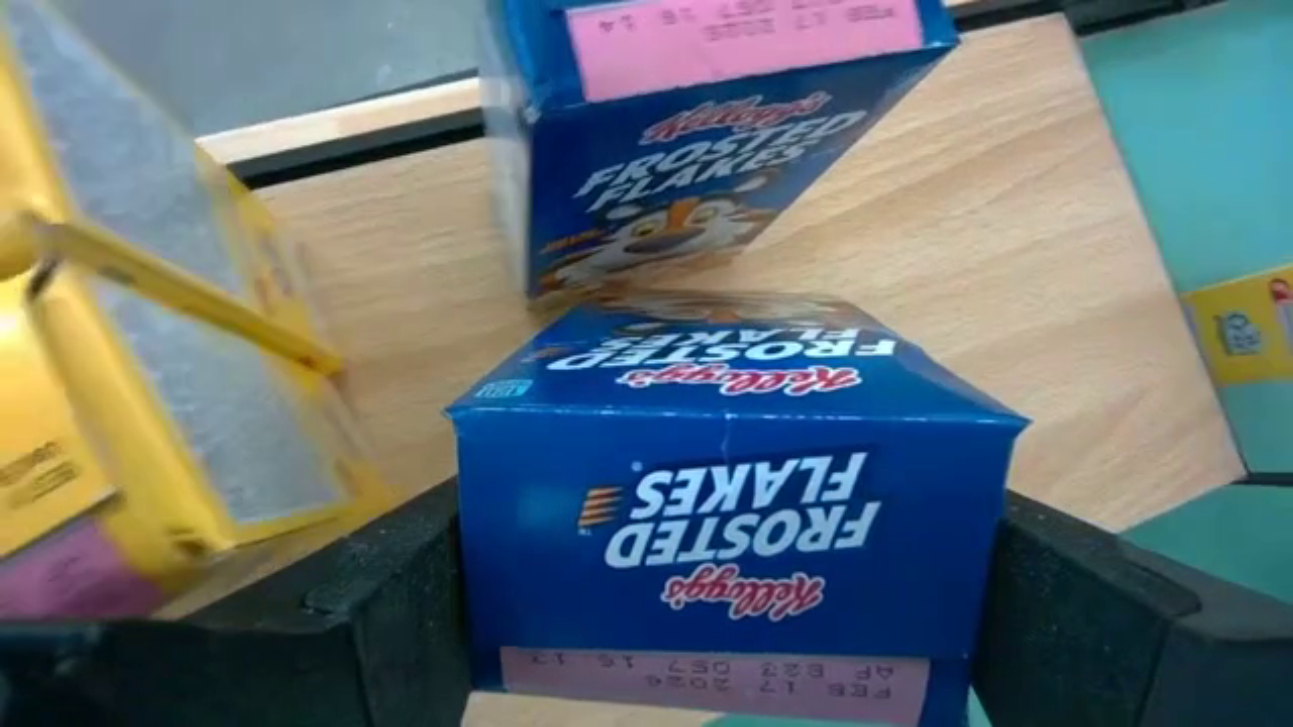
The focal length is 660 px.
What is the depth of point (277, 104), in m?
0.246
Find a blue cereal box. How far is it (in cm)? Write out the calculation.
Pixel: (734, 463)
Endpoints: (462, 480), (996, 521)
Size in pixels = √((996 - 462)² + (521 - 480)²) = 536 px
Actual size ≈ 6.4 cm
Depth = focal length · actual size / size in pixels = 660 · 6.4 / 536 = 7.9 cm
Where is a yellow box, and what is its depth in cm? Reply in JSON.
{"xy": [118, 198], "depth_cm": 9.1}
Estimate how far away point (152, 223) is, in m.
0.099
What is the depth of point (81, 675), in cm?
3.6
